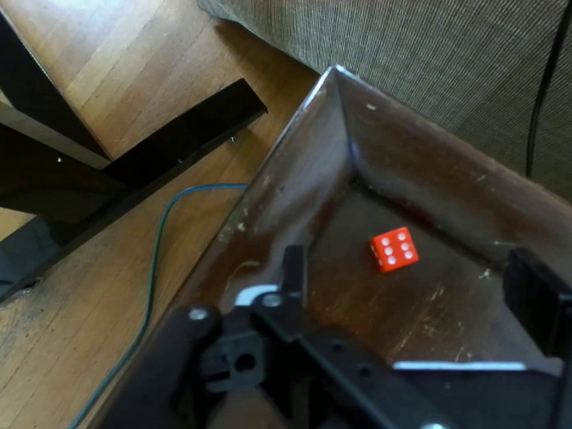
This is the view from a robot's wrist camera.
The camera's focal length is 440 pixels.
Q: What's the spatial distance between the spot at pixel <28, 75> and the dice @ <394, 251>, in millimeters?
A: 865 mm
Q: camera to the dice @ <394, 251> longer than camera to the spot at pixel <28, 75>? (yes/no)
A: No
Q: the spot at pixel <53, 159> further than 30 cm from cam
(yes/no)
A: Yes
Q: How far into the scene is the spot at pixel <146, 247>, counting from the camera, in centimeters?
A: 86.7 cm
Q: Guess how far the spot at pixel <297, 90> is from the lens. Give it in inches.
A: 34.9 in
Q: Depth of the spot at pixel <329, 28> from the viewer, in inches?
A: 25.8 in
